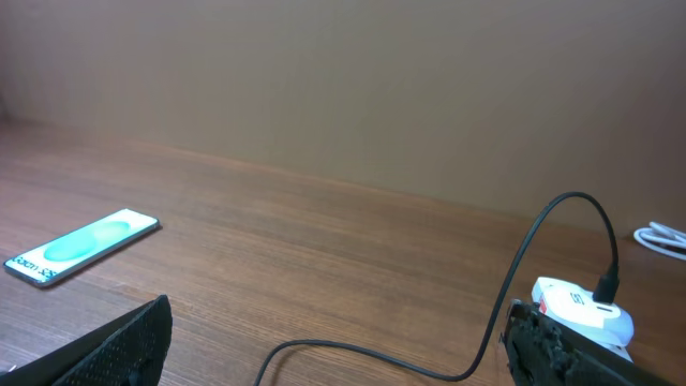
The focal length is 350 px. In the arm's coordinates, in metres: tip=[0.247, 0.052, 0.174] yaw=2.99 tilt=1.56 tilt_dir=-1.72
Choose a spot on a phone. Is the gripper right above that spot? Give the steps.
Phone: pixel (54, 261)
Where the gripper would land: below the picture
Gap right in the picture ~ -0.289 m
Gap up in the picture ~ 0.226 m
Picture right, in the arm's axes = (cos(yaw), sin(yaw)) = (cos(2.99), sin(2.99)) = (-0.989, 0.151)
Picture up, in the arm's axes = (-sin(yaw), cos(yaw)) = (-0.151, -0.989)
Move = gap right * picture right + gap up * picture up = -0.289 * (-0.989, 0.151) + 0.226 * (-0.151, -0.989) = (0.252, -0.267) m
Target = tip + move = (0.247, 0.052) + (0.252, -0.267) = (0.499, -0.215) m
Length of the move = sqrt(0.252**2 + (-0.267)**2) = 0.367 m
Lined up (within 0.02 m)? 0.367 >= 0.02, so no
